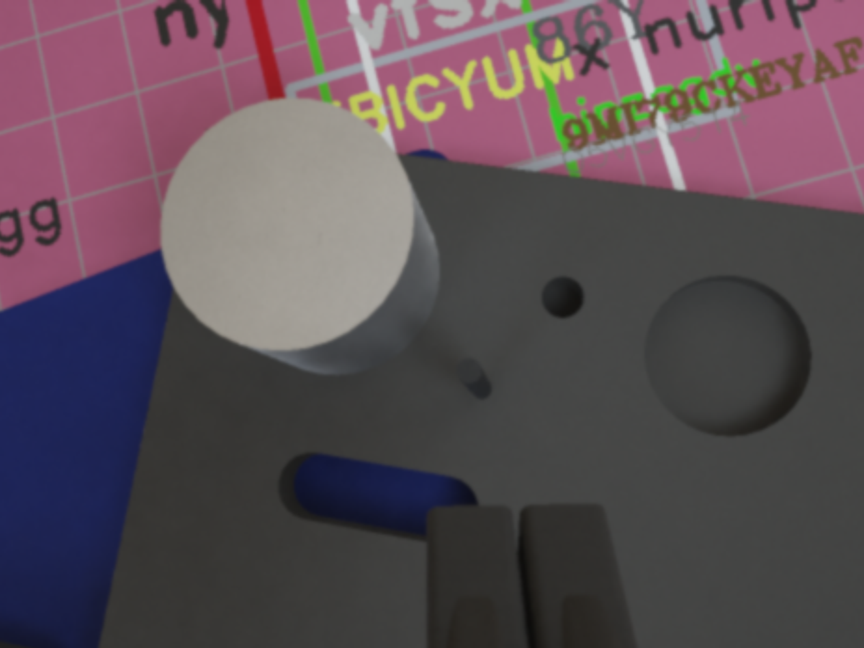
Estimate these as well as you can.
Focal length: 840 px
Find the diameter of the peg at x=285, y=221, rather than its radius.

2 inches

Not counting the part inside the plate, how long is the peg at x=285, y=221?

2 inches

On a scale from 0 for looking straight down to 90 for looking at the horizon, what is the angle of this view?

12 degrees

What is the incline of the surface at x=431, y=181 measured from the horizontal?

0 degrees

